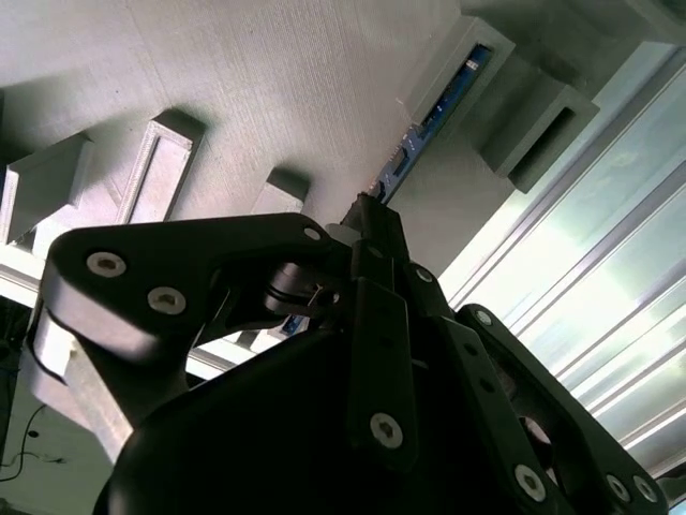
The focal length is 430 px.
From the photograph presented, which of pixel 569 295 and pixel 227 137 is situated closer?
pixel 227 137

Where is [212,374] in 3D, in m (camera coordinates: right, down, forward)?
(-0.075, 0.071, 0.248)

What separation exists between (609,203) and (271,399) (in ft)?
0.57

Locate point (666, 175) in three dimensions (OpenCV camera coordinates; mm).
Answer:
(135, -33, 174)

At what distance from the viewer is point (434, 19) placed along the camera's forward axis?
14.4 cm

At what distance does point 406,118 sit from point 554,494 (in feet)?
0.43

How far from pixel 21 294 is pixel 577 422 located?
257mm

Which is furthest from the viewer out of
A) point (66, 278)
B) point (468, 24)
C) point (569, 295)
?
point (569, 295)

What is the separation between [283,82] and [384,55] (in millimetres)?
38

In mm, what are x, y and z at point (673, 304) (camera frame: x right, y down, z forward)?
(165, 25, 208)

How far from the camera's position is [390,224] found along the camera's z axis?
0.15 m

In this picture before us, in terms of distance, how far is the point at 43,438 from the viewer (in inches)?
58.92

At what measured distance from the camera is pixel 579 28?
14.3 centimetres

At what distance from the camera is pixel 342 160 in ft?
0.56

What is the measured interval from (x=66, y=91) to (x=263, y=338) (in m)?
0.14

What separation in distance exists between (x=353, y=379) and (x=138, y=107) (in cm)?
14.4

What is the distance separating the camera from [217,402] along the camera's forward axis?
6.5cm

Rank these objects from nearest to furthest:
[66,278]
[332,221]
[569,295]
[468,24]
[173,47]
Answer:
[66,278]
[468,24]
[173,47]
[332,221]
[569,295]

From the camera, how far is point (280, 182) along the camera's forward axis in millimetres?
170

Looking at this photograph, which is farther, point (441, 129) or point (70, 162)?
point (70, 162)

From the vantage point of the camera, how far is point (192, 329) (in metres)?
0.07

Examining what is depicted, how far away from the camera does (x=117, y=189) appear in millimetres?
182

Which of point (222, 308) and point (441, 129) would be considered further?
point (441, 129)
